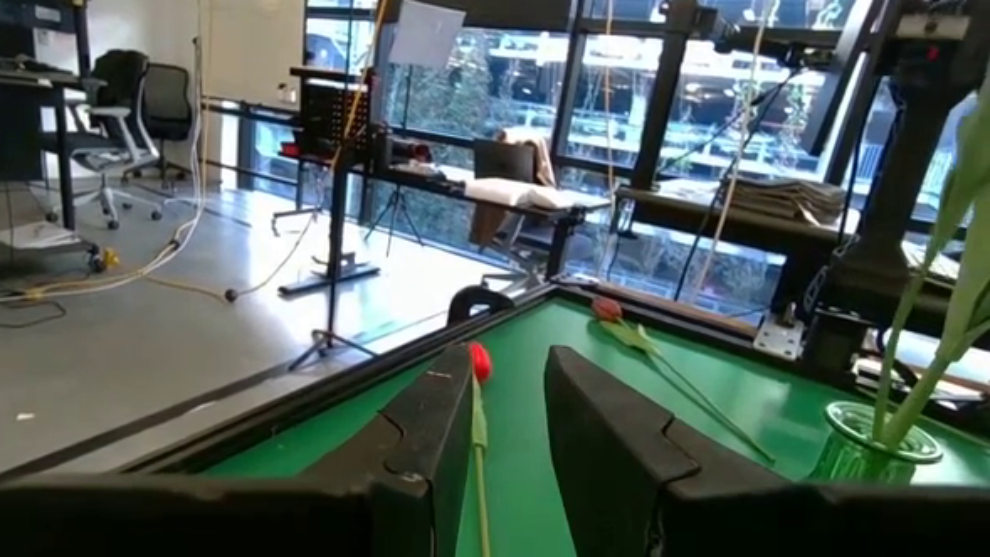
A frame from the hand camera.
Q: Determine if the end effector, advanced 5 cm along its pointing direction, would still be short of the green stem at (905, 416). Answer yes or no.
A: Yes
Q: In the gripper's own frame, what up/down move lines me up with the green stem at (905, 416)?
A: 10 cm down
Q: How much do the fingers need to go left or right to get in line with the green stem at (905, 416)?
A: 21 cm to the right
